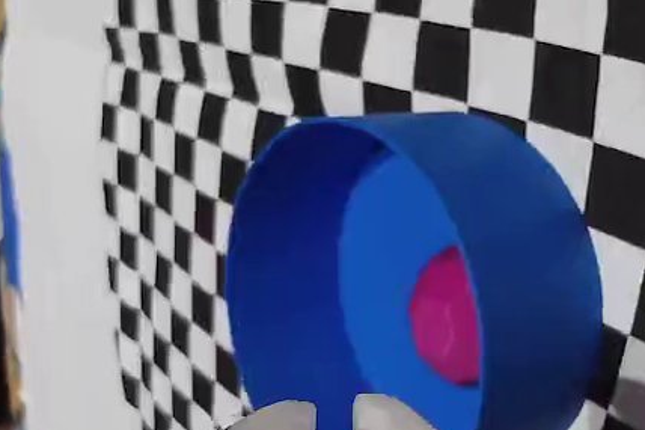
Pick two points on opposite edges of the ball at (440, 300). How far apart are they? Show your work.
True size ≈ 3.3 cm
Edge pixels: (435, 255), (451, 382)
Apparent size = √((451 - 435)² + (382 - 255)²) = 128 px
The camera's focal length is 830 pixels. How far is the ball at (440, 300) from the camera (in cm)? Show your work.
Distance from the camera = focal length · true size / apparent size = 830 · 3.3 / 128 = 21.4 cm
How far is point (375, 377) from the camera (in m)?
0.252
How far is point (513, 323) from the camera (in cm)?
15.7
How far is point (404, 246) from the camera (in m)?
0.233
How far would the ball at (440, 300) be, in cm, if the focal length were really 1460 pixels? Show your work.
Distance from the camera = focal length · true size / apparent size = 1460 · 3.3 / 128 = 37.6 cm
